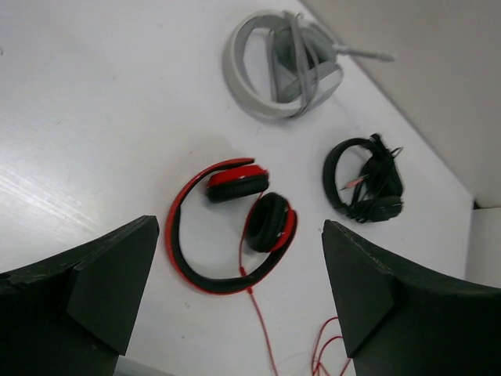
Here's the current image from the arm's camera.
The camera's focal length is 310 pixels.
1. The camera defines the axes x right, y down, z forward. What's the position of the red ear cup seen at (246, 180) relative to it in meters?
[-0.006, -0.013, 0.398]
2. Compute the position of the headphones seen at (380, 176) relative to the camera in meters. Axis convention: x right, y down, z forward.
[0.250, -0.027, 0.592]
